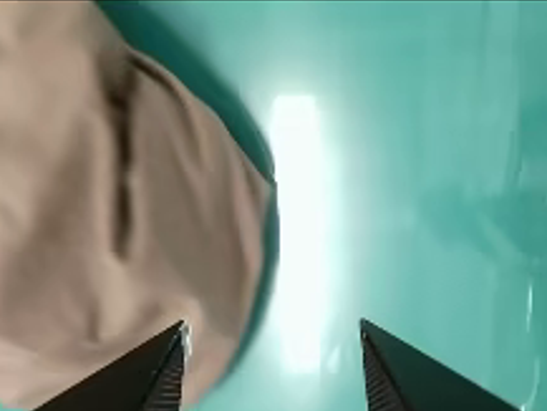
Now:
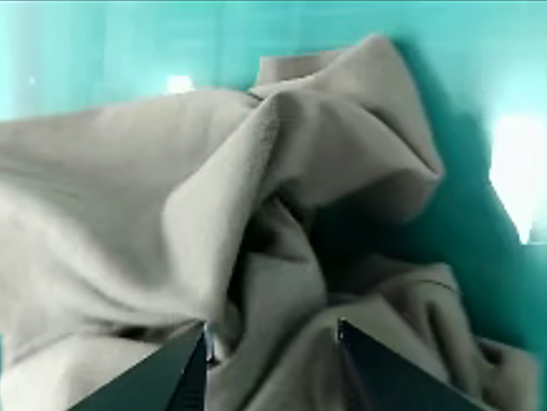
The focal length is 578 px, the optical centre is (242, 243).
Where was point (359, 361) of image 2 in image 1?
on the gripper
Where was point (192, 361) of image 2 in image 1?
on the gripper
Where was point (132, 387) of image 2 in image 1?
on the gripper
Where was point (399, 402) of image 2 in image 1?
on the gripper
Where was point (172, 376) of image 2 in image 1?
on the gripper
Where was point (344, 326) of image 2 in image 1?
on the gripper
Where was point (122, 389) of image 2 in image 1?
on the gripper
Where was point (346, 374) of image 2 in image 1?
on the gripper
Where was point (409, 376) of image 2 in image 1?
on the gripper
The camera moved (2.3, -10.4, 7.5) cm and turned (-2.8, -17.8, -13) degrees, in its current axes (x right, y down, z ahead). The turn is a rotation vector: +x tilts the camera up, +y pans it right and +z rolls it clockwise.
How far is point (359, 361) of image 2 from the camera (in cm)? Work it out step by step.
Match in image 1: it moves with the camera, so can't triangulate
Depth ≈ 13.8 cm
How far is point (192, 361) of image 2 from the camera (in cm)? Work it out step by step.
Match in image 1: it moves with the camera, so can't triangulate
Depth ≈ 14.2 cm
